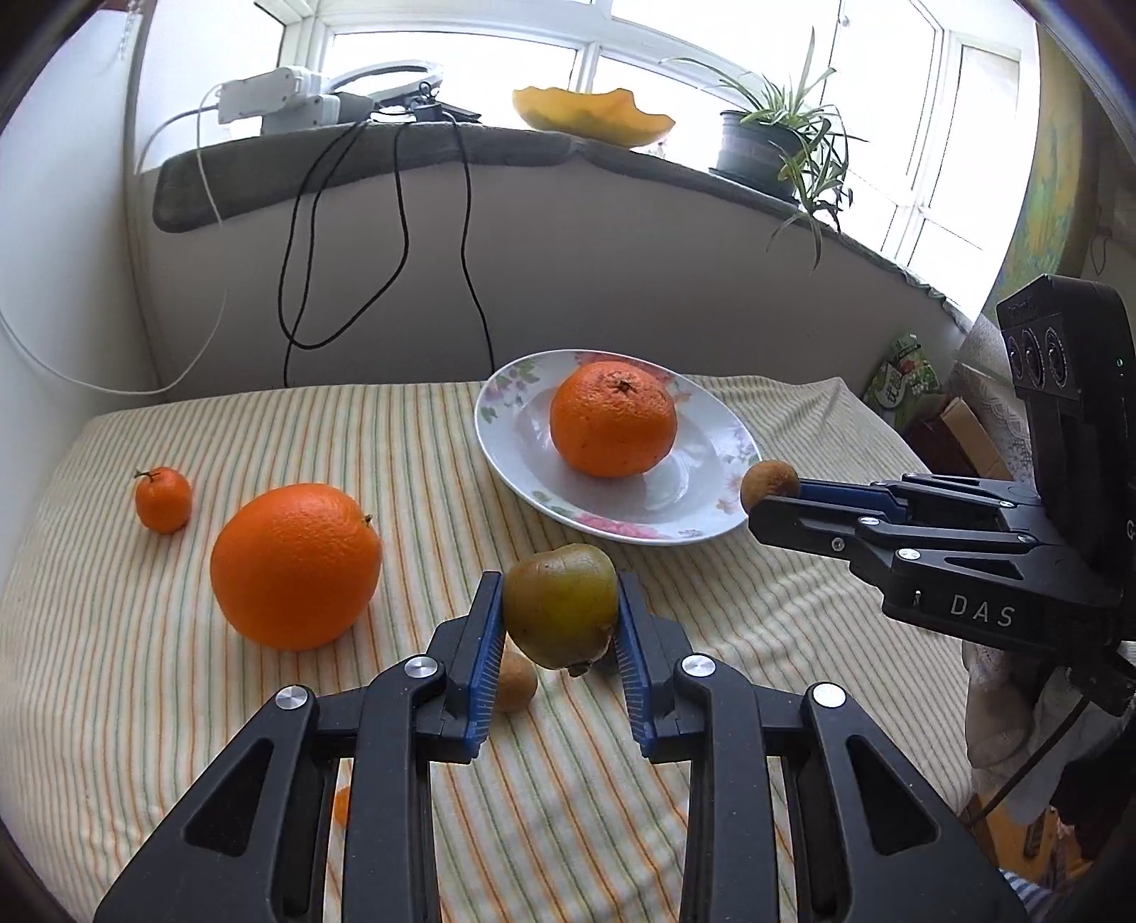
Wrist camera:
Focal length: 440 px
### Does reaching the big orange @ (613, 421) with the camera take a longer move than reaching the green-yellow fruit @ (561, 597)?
yes

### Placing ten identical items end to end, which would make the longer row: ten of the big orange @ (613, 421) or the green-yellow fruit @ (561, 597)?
the big orange

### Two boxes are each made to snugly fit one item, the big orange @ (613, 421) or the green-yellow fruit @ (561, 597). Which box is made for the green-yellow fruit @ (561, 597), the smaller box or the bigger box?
the smaller box

